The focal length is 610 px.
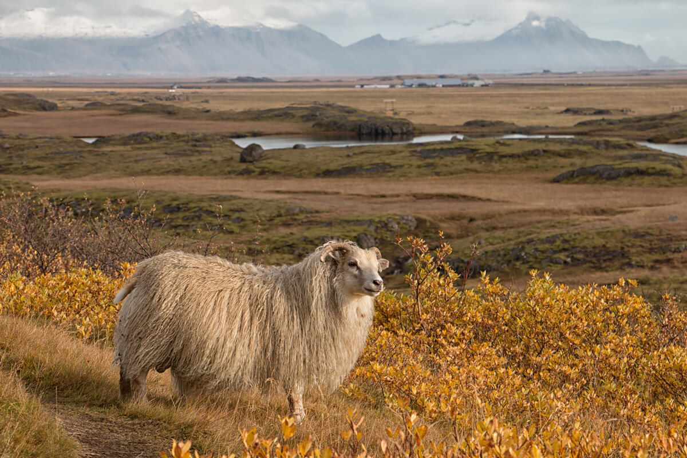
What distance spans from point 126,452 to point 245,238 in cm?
3063

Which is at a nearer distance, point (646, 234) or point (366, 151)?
point (646, 234)

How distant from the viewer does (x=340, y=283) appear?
7312mm

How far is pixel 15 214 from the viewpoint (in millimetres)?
20109

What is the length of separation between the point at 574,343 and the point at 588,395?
7.91 feet

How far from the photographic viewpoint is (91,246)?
1803 centimetres

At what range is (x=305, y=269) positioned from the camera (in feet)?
24.6

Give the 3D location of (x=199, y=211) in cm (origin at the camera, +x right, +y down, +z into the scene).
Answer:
(-970, -118, 4084)

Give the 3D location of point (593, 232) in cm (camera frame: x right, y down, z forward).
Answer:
(1284, 19, 3114)

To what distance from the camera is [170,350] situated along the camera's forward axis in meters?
6.95

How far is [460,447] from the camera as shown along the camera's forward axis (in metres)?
4.28

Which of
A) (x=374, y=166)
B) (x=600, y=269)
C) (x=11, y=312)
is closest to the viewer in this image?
(x=11, y=312)

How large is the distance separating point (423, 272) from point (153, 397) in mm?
5172

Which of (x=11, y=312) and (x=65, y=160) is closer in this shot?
(x=11, y=312)

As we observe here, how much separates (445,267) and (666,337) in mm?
4007

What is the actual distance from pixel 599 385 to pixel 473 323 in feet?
7.36

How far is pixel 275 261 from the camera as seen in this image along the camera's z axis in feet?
104

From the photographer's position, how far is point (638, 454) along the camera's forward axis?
4.15m

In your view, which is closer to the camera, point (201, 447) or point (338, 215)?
point (201, 447)

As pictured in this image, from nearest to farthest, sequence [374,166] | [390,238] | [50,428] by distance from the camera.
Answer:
[50,428] < [390,238] < [374,166]

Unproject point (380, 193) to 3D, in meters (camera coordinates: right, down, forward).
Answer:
(3.02, -2.83, 48.75)

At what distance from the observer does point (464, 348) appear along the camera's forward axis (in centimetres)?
919

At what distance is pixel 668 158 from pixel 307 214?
37239 millimetres
